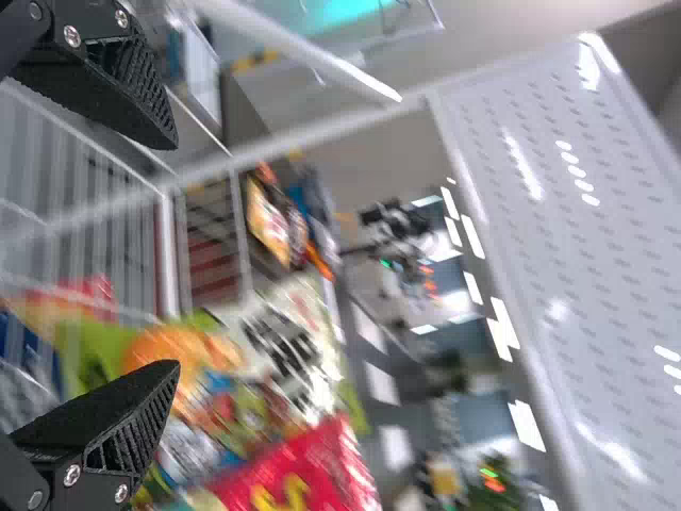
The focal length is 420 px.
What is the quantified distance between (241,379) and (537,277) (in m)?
0.279

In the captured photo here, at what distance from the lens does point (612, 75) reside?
43.0 cm

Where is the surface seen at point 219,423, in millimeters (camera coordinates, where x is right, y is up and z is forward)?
(-101, -137, 336)

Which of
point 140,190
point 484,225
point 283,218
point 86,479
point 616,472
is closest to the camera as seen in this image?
point 86,479

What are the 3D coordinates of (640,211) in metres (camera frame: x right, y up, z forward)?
(0.268, 0.038, 0.378)

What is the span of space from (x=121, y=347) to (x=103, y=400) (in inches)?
10.24

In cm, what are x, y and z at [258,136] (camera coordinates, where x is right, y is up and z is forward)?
(-34.2, 45.7, 164.4)

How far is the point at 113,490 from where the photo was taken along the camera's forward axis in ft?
0.318

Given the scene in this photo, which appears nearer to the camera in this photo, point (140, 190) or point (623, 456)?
point (623, 456)

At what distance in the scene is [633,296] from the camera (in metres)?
0.357

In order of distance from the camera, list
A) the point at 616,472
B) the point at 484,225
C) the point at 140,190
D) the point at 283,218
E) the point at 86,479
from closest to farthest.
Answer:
the point at 86,479, the point at 616,472, the point at 484,225, the point at 140,190, the point at 283,218

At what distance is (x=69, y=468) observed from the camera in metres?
0.083

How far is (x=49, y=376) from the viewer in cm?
32.9

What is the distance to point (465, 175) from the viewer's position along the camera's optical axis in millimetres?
431

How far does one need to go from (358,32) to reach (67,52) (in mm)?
2290

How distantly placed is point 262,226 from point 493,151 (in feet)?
2.939

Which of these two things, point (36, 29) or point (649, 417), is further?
point (649, 417)

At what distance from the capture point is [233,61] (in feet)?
7.480

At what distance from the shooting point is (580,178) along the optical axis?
401mm

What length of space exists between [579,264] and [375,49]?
1.772 metres

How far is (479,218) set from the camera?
0.412 meters

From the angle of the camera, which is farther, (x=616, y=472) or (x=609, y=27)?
(x=609, y=27)

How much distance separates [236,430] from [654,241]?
0.395 metres
